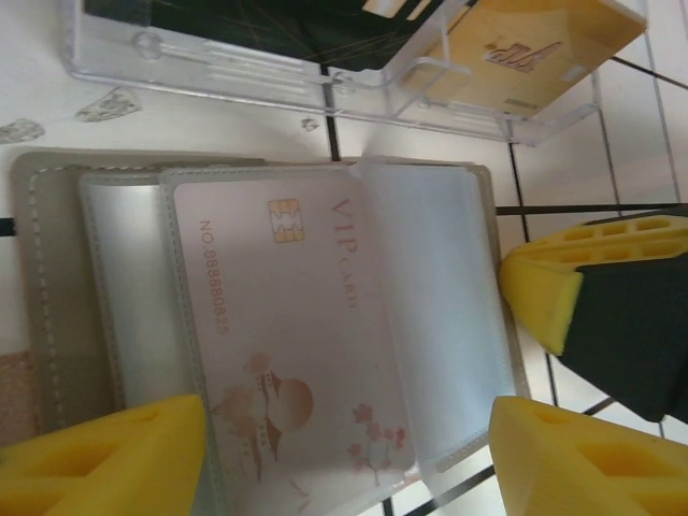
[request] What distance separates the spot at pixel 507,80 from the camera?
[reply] The spot at pixel 507,80 sits about 16.8 centimetres away.
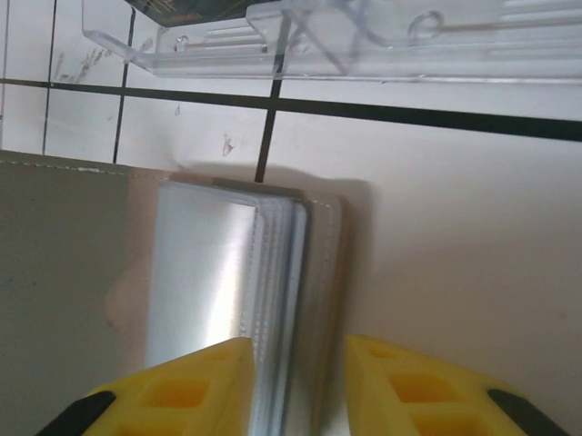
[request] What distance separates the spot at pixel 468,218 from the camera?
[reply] The spot at pixel 468,218 sits about 8.0 centimetres away.
